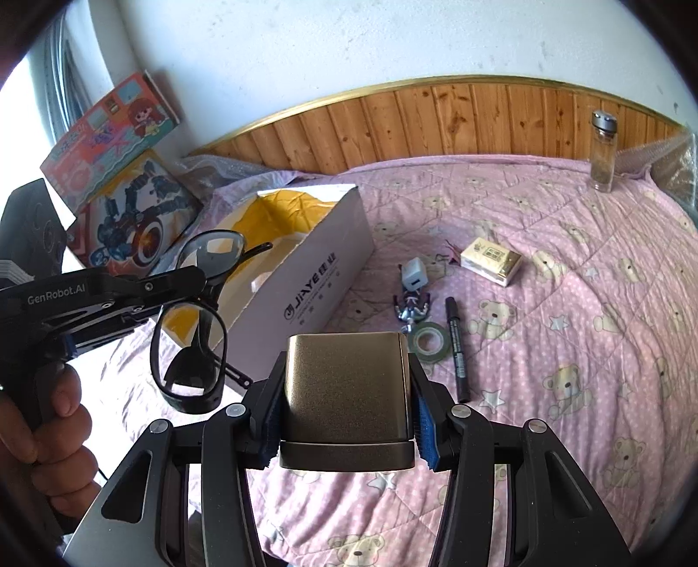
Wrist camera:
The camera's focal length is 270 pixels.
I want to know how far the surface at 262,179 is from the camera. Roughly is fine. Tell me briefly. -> It's 763 mm away.
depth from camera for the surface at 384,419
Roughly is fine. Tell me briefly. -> I'd say 82 mm.
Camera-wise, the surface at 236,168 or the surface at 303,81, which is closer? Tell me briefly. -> The surface at 303,81 is nearer.
